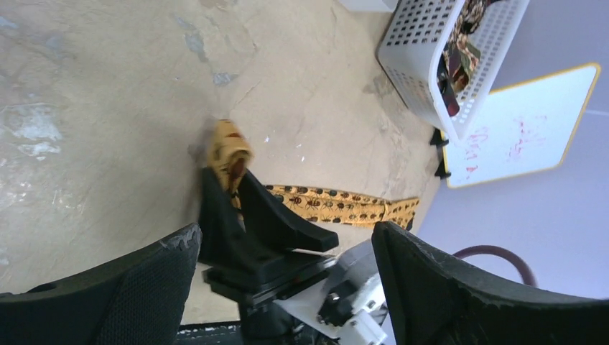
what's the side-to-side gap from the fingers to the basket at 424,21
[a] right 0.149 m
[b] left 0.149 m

a

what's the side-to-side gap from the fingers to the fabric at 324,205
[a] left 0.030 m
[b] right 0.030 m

b

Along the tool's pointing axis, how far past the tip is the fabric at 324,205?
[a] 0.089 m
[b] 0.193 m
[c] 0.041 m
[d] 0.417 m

b

